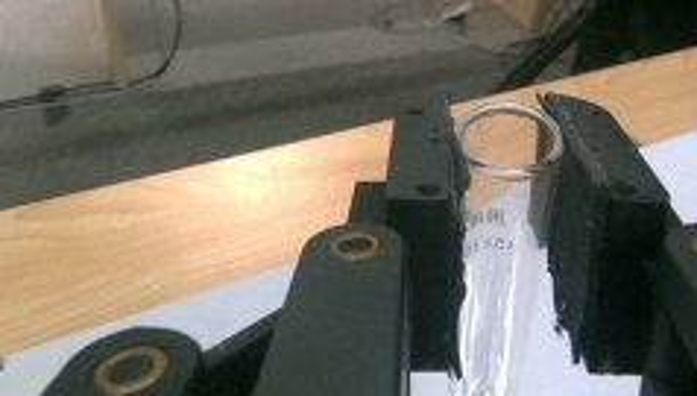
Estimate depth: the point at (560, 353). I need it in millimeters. Roughly 270 millimeters.
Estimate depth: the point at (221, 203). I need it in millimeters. Roughly 352 millimeters.
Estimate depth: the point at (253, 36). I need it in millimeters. Roughly 1745 millimeters.
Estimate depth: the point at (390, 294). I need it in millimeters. Roughly 67 millimeters.
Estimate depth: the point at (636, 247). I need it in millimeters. Roughly 77 millimeters.
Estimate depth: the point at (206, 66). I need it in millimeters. Roughly 1631 millimeters.
